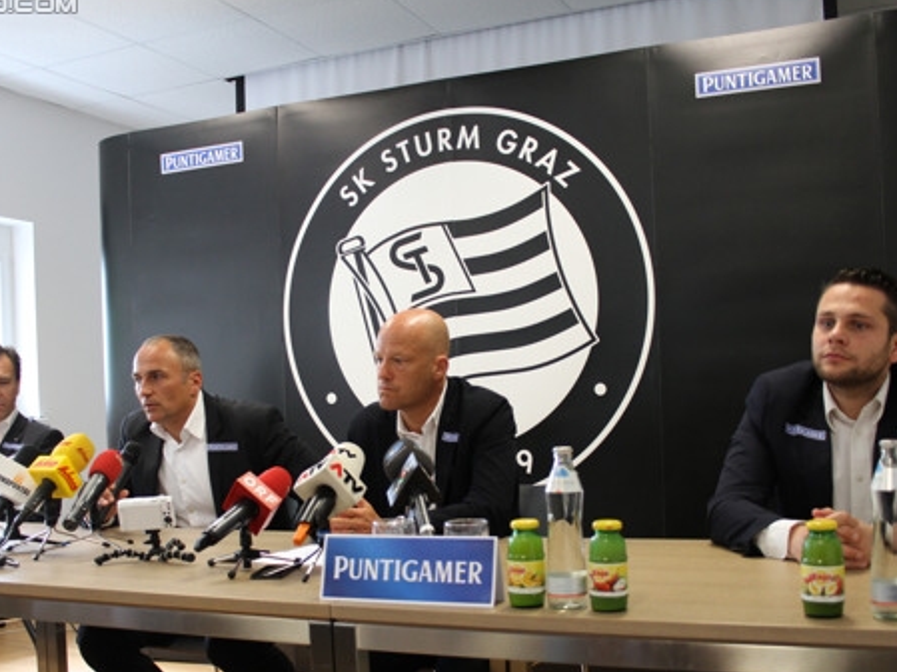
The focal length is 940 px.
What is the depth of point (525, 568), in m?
1.376
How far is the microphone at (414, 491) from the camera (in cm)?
171.7
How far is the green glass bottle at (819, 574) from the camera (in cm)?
122.8
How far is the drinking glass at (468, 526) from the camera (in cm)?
156.0
